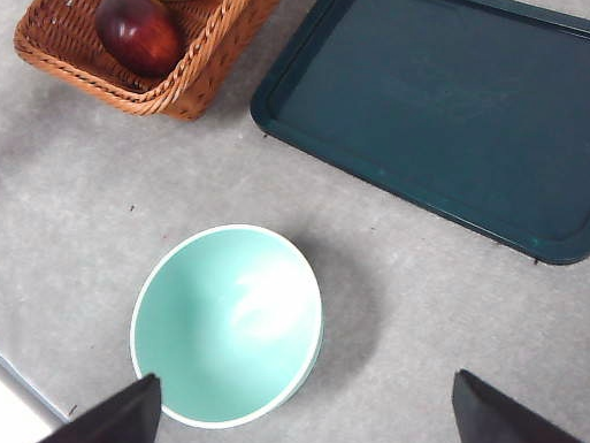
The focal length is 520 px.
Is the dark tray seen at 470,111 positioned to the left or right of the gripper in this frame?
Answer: right
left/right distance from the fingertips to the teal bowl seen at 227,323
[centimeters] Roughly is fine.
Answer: That's 6 centimeters left.
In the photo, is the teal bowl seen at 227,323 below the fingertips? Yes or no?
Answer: No.
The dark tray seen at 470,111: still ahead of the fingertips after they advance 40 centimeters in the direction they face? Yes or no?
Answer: no
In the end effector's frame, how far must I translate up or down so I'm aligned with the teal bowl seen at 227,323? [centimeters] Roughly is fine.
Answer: The gripper's vertical error to the teal bowl seen at 227,323, expressed in its own frame, is 10 centimeters down.
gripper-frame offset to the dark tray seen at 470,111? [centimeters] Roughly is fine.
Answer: It's 11 centimeters right, 4 centimeters up and 27 centimeters forward in the gripper's frame.
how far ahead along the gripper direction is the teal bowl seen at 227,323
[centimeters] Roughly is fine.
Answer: 22 centimeters forward.
